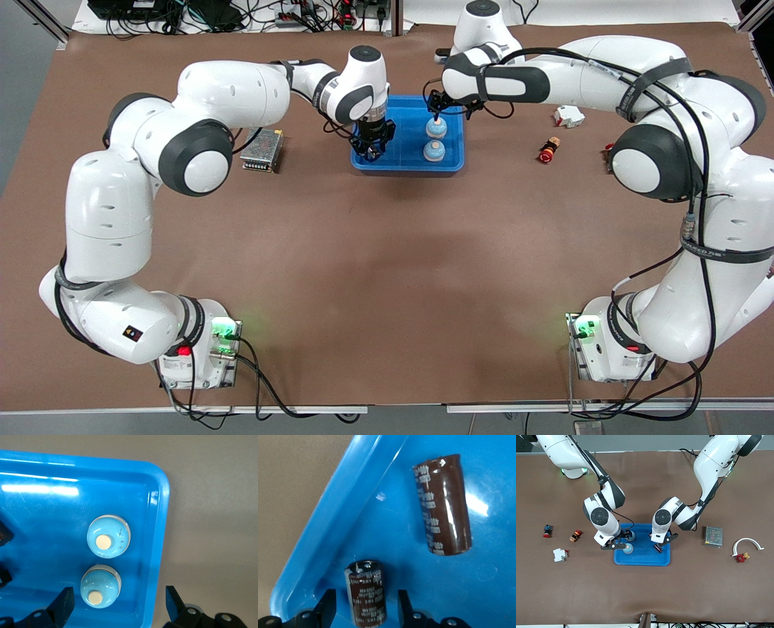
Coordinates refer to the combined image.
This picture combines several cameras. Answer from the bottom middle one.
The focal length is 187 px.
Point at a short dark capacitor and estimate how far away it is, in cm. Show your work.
Pixel: (366, 594)
Edge pixels: (348, 597), (384, 592)
Size in the image = √((384 − 348)² + (597 − 592)²) = 36 px
True size ≈ 2.6 cm
Depth = focal length × true size ÷ size in the image = 187 × 2.6 ÷ 36 = 13.5 cm
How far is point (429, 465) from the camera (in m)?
0.106
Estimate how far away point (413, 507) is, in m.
0.139
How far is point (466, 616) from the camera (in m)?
0.161
